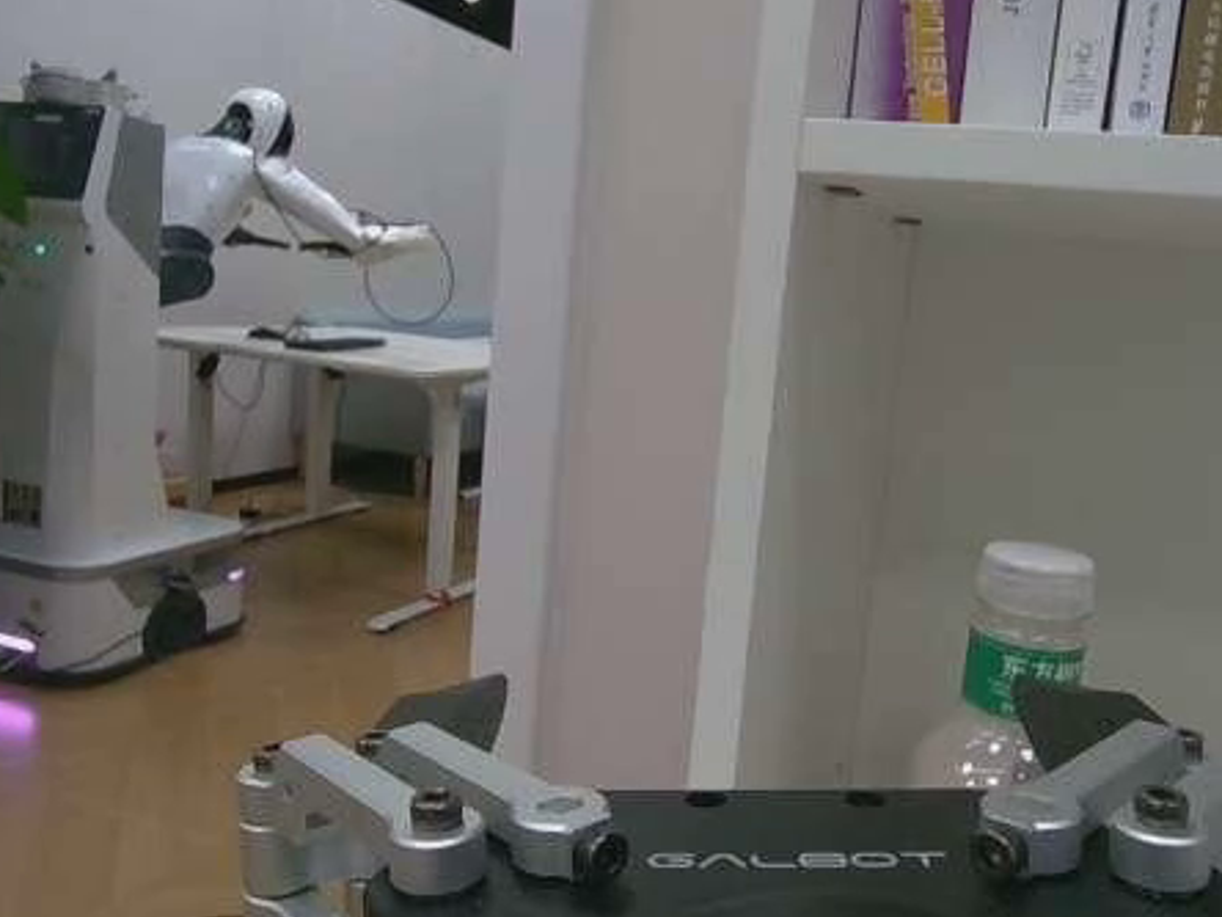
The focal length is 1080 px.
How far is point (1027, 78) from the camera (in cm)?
38.9
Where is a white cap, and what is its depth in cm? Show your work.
Pixel: (1036, 582)
Opposite edges: (978, 576), (1093, 585)
Size in the image = √((1093 − 978)² + (585 − 576)²) = 115 px
Real size ≈ 3.9 cm
Distance from the camera = focal length × real size ÷ size in the image = 1080 × 3.9 ÷ 115 = 36.6 cm
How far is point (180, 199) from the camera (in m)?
2.54
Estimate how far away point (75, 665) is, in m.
2.34
